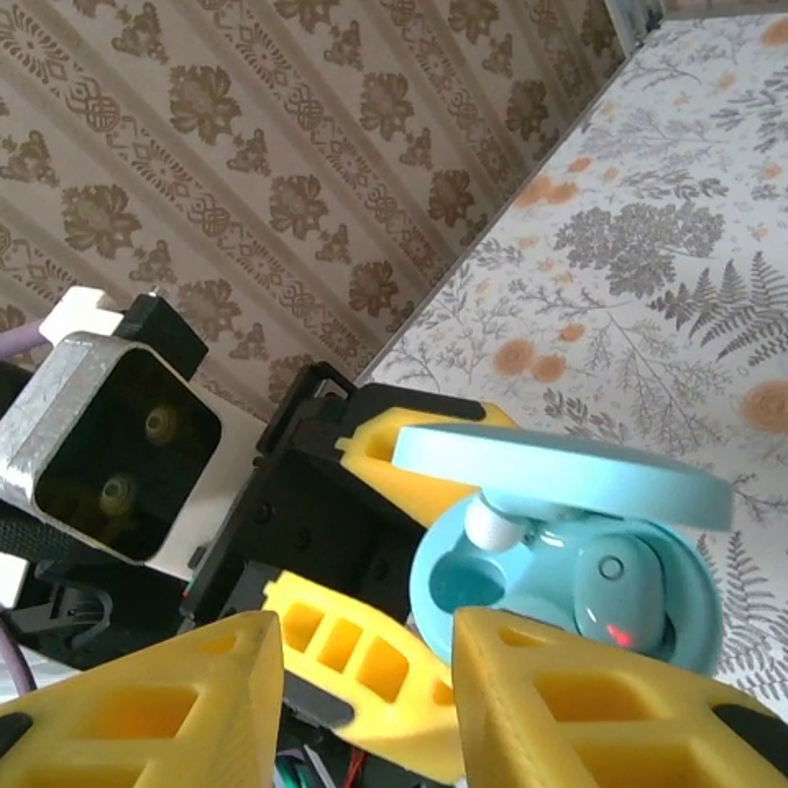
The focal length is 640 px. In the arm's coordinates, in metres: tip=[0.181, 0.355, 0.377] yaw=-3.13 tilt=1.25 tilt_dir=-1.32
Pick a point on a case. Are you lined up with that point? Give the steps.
Case: pixel (568, 583)
Where the gripper would land if lowered straight down: below the image
Gap right in the image ~ 0.020 m
Gap up in the image ~ 0.016 m
Image right, in the arm's axes = (cos(yaw), sin(yaw)) = (cos(-3.13), sin(-3.13)) = (-1.000, -0.012)
Image up, in the arm's axes = (-sin(yaw), cos(yaw)) = (0.012, -1.000)
Move = gap right * image right + gap up * image up = 0.020 * (-1.000, -0.012) + 0.016 * (0.012, -1.000) = (-0.020, -0.016) m
Target = tip + move = (0.181, 0.355) + (-0.020, -0.016) = (0.161, 0.339) m
Distance to move = sqrt((-0.020)**2 + (-0.016)**2) = 0.026 m
Lined up (within 0.02 m)? 0.026 >= 0.02, so no
